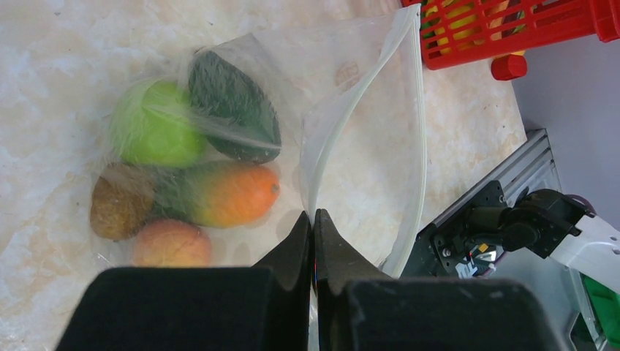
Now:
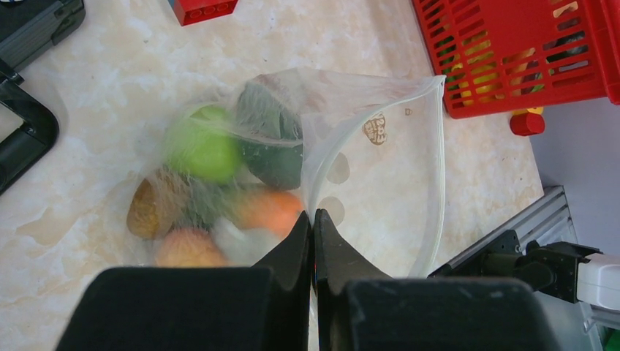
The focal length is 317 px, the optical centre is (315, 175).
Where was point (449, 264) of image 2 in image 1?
[434, 223]
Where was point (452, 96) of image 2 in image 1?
[428, 45]
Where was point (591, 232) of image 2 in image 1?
[572, 172]
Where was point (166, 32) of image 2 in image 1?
[83, 1]
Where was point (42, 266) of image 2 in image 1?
out of view
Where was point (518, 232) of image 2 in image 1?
[501, 181]
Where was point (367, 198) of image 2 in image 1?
[343, 167]
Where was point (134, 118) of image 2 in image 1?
[62, 110]
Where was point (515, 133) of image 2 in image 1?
[496, 78]
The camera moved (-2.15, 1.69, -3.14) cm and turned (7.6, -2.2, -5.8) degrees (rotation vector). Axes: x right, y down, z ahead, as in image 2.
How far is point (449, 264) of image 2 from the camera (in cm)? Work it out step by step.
Match in image 1: (434, 223)
Lens distortion: small
Without the rotation = (434, 223) rotated by (-7.6, 2.2, 5.8) degrees = (444, 281)
Shift in y = 281 − 264 = 17 px
Pixels from centre = 281 − 175 = 106 px
Depth = (focal length × move down − pixels from centre × move ahead) / shift = (317 × 1.69 − 106 × (-3.14)) / 17 = (535.73 − (-332.84)) / 17 = 868.57 / 17 = 51.1 cm
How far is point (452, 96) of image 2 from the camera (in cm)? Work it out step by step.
Match in image 1: (428, 45)
Lens distortion: small
Without the rotation = (428, 45) rotated by (-7.6, 2.2, 5.8) degrees = (447, 102)
Shift in y = 102 − 96 = 6 px, too small to triangulate
Estimated depth ≈ 51.3 cm
